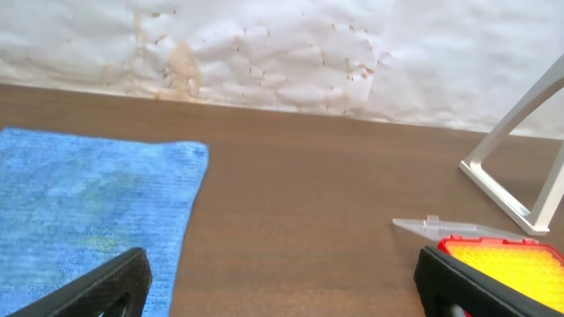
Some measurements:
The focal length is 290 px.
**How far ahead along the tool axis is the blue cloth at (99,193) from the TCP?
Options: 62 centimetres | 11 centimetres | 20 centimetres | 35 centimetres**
20 centimetres

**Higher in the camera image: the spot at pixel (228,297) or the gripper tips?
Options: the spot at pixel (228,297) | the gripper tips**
the gripper tips

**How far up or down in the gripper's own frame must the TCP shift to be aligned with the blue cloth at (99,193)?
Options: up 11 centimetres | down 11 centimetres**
down 11 centimetres

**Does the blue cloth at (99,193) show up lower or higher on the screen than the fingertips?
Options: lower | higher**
higher

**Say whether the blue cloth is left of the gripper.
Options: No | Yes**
Yes

